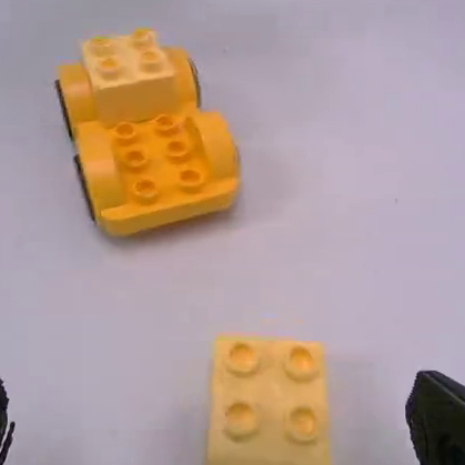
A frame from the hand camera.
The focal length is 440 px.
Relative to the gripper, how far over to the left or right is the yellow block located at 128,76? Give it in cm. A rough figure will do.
left: 3
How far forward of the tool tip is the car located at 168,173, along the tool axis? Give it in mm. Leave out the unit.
89
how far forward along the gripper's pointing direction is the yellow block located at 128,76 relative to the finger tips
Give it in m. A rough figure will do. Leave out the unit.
0.11
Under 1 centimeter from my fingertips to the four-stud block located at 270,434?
no
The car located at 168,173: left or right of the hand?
left
